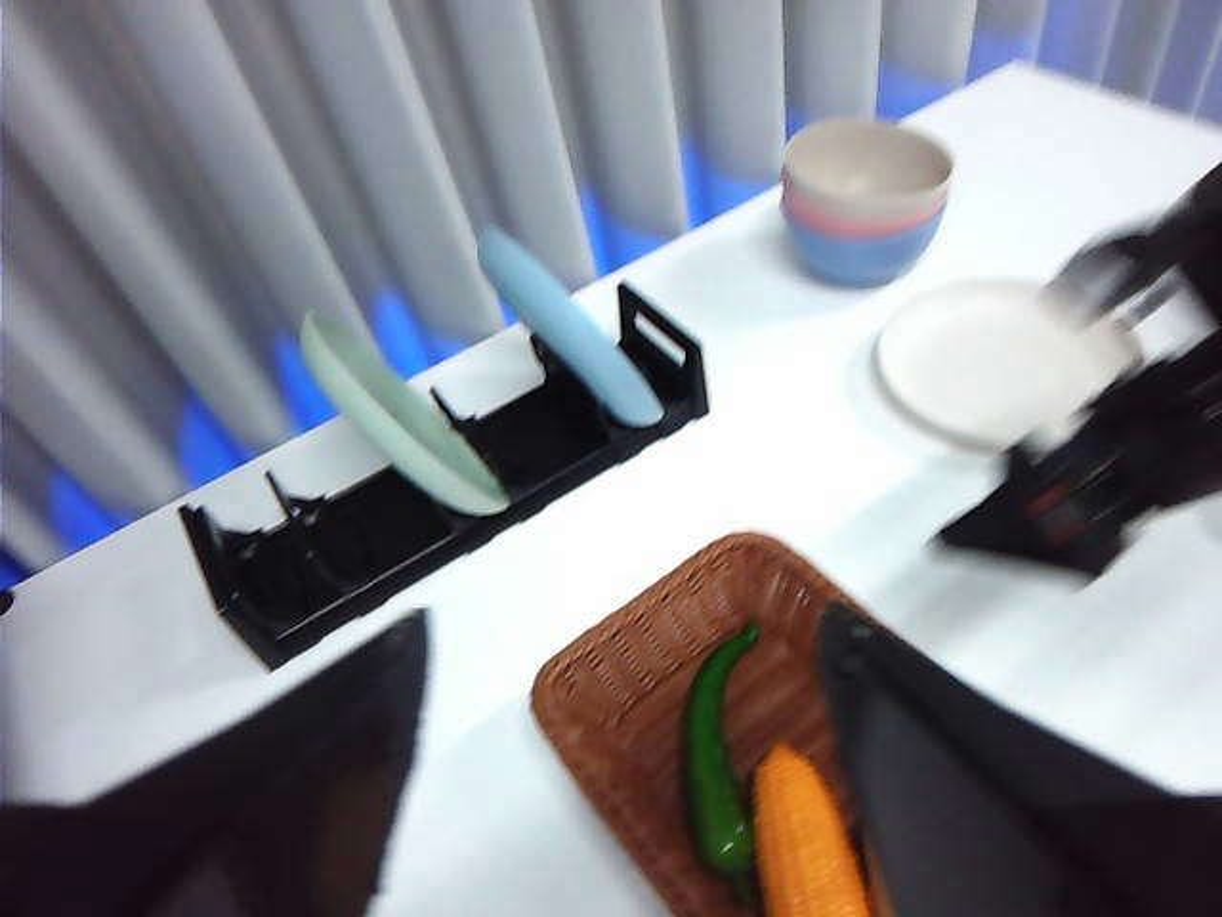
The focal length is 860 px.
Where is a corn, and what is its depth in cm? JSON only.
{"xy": [808, 860], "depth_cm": 44.5}
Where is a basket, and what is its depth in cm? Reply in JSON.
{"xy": [608, 698], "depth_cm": 55.9}
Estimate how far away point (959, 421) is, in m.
0.709
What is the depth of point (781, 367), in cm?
78.9
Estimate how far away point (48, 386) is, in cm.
67.0
